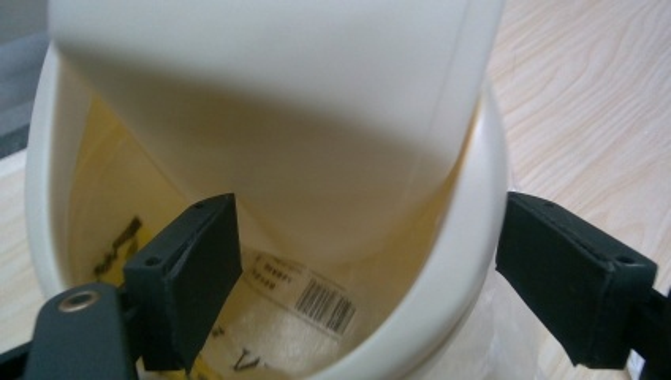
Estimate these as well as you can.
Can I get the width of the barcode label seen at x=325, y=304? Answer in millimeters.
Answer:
Roughly 22 millimeters.
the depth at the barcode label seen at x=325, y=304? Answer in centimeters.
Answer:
It's about 21.3 centimeters away.
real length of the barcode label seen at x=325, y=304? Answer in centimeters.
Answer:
That's around 3.4 centimeters.
